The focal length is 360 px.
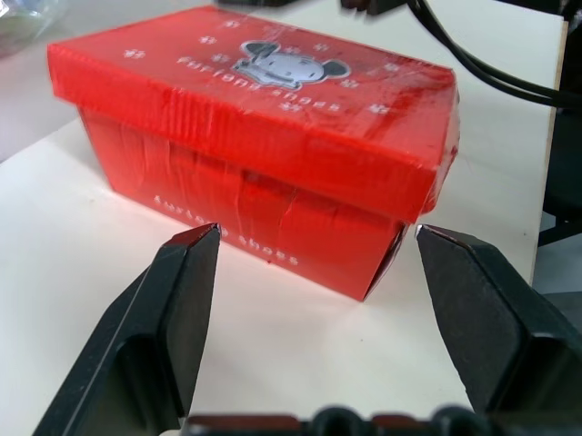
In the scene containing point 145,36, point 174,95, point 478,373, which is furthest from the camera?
point 145,36

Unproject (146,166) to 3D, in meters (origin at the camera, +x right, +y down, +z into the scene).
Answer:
(-0.082, -0.031, 0.207)

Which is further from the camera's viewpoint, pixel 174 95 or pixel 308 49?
pixel 308 49

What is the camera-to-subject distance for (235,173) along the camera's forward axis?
17.6cm

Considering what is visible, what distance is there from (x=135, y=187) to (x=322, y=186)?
5.41 inches

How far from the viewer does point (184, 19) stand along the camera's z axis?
9.38 inches

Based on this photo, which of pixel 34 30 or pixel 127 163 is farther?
pixel 34 30

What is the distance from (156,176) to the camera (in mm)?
209

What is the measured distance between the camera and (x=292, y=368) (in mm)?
178

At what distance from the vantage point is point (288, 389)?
172 millimetres

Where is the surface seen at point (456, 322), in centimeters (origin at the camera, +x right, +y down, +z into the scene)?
(3.8, 2.3, 8.0)

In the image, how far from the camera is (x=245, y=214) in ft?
0.633

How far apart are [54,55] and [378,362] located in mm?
224

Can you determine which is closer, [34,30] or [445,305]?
[445,305]

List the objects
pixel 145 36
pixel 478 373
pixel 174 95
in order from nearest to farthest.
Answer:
pixel 478 373 < pixel 174 95 < pixel 145 36

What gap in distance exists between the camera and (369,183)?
14.5 centimetres

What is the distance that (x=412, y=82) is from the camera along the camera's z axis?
0.659ft

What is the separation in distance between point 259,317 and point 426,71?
17.8 centimetres

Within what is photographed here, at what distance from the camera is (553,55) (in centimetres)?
43.7

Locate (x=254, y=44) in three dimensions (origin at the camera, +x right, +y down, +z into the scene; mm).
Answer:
(-22, -108, 218)

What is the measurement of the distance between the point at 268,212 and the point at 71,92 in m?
0.120

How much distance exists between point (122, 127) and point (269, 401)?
16.0cm
